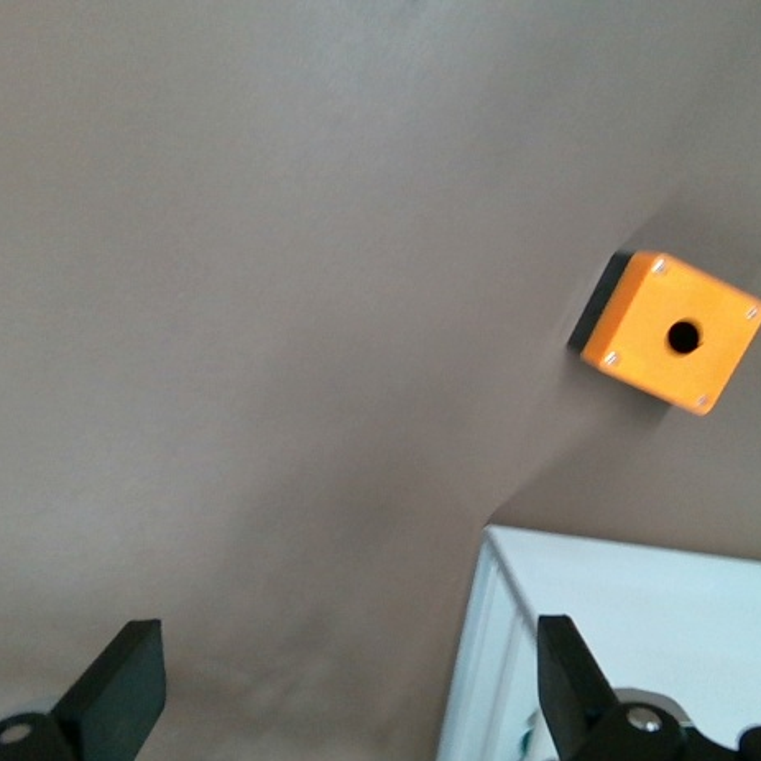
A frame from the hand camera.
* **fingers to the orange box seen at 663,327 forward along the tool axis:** 21.1 centimetres
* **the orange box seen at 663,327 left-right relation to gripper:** Right
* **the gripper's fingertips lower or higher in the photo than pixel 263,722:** Higher
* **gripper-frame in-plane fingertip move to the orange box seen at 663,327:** 16.9 centimetres right / 7.6 centimetres up
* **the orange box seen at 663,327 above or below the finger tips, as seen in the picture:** Above
